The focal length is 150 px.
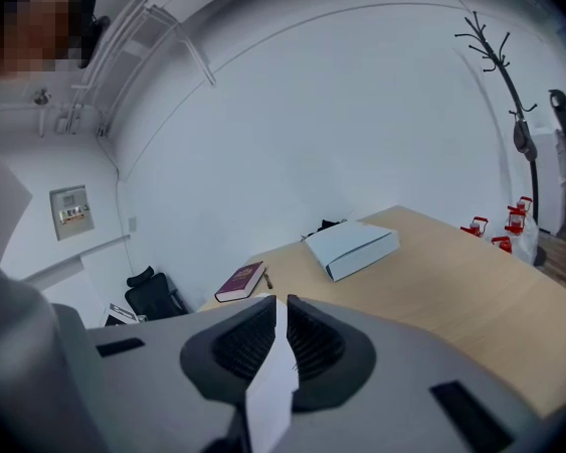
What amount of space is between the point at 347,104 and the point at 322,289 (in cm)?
89.3

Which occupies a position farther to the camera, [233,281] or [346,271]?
[233,281]

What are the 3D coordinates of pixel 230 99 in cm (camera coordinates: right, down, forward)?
(-34.1, -82.2, 77.6)

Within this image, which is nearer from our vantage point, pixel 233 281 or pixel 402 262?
pixel 402 262

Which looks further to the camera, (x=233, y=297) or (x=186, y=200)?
(x=186, y=200)

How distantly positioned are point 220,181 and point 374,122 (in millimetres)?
993

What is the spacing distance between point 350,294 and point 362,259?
0.113m

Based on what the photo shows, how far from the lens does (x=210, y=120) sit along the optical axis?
0.847 metres

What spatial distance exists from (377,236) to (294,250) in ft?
1.579

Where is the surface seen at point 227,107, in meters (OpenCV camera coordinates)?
(-0.361, -0.772, 0.797)

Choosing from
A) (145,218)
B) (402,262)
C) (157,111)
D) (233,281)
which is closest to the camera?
(402,262)

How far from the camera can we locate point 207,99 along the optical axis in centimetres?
80.6

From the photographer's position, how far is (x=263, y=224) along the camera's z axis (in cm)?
96.7

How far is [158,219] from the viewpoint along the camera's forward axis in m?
1.246

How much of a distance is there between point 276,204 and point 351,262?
0.604m

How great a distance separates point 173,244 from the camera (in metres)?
1.266

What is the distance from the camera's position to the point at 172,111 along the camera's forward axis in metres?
0.887

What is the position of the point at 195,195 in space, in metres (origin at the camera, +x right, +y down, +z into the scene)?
(-0.660, -0.228, 1.040)

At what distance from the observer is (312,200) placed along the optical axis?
0.846 meters

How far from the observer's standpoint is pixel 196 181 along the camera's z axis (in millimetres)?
1004

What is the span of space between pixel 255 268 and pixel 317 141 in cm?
71.9

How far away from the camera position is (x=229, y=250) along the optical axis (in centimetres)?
109.7

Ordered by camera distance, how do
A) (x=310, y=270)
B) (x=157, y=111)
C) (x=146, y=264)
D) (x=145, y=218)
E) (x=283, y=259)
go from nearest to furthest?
(x=310, y=270) → (x=283, y=259) → (x=157, y=111) → (x=145, y=218) → (x=146, y=264)
